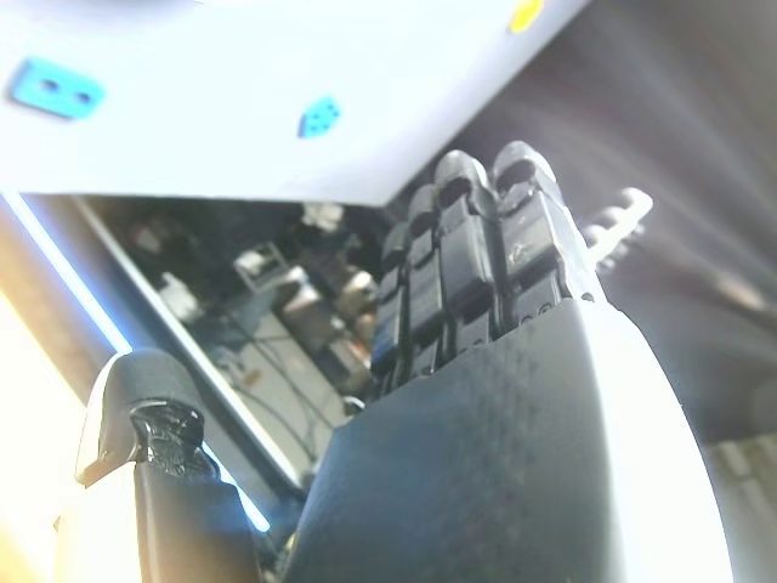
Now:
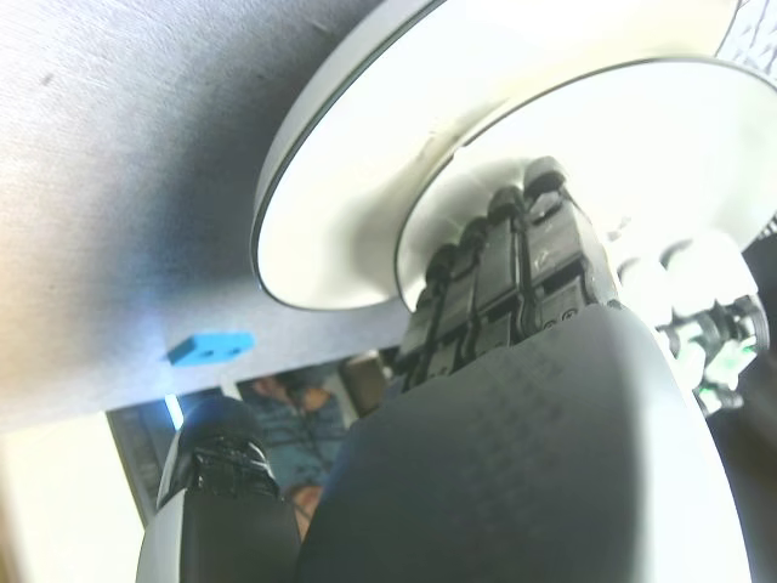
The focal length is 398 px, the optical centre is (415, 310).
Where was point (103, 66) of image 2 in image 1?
out of view
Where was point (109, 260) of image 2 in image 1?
out of view
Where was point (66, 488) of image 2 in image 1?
[4, 354]
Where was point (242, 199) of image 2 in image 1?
out of view
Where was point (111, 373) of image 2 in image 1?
[17, 106]
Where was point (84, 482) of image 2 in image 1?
[22, 346]
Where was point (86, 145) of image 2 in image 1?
out of view
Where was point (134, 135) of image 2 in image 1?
out of view
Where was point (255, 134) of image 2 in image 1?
out of view
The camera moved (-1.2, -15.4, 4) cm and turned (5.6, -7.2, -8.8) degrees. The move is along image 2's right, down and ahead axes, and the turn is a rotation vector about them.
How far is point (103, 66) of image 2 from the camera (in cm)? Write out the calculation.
Match in image 1: out of view, so can't triangulate
Depth by eye ≈ 8.0 cm
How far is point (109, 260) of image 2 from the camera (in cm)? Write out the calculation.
Match in image 1: out of view, so can't triangulate
Depth by eye ≈ 13.3 cm
